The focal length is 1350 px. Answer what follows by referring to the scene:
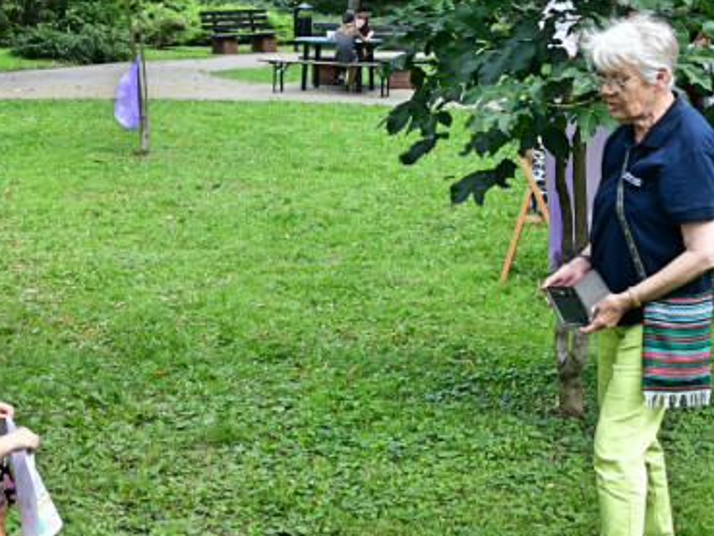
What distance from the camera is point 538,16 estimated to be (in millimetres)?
5926

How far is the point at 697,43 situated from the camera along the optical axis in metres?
5.87

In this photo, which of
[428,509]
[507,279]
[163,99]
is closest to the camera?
[428,509]

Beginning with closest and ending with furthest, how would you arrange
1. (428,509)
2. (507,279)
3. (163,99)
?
(428,509) < (507,279) < (163,99)

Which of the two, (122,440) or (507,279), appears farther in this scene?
(507,279)

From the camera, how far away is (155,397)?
6.71m

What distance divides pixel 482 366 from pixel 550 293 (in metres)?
2.52

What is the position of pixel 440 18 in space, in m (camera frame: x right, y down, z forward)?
(0.37, -1.11, 6.15)

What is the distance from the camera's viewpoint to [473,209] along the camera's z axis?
1133cm

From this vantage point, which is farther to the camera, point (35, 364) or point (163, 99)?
point (163, 99)

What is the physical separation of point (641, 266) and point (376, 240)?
567 centimetres

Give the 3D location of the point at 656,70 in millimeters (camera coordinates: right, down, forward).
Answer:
(958, -626, 4436)

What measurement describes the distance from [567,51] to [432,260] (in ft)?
13.2

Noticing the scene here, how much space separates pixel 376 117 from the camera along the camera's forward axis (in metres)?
16.7

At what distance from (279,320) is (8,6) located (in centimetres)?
2015

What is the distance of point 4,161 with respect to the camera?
1286 centimetres

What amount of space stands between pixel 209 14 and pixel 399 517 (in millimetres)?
23891

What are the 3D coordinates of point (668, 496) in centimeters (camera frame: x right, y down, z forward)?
(124, 91, 538)

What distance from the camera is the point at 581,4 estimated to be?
18.7 ft

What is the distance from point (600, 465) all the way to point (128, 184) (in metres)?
7.99

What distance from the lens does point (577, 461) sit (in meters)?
6.04

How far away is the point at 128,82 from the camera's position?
14.2 meters
